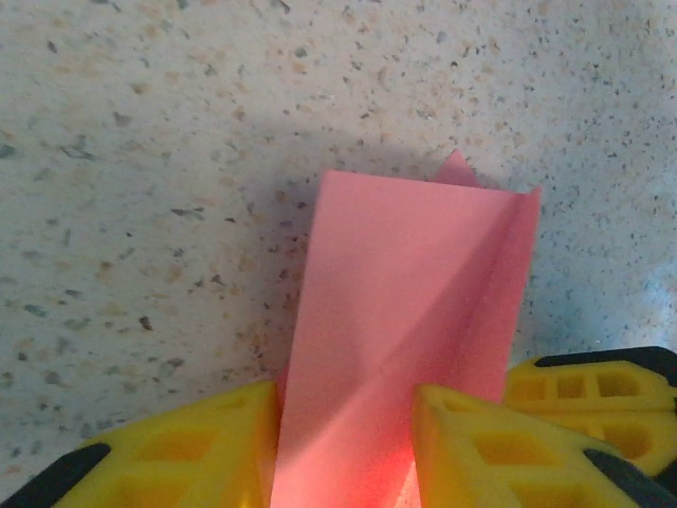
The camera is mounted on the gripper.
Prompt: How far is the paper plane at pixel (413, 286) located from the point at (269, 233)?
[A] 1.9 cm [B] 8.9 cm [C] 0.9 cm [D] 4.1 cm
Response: D

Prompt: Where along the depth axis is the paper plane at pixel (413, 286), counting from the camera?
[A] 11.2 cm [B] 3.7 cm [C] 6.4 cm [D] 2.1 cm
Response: A

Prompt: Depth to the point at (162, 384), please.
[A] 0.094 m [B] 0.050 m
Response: A

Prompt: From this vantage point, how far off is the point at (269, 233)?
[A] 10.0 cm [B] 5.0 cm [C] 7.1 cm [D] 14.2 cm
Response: A

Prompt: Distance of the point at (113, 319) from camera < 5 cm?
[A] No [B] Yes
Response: A

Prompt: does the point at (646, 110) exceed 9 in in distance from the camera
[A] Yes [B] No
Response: B

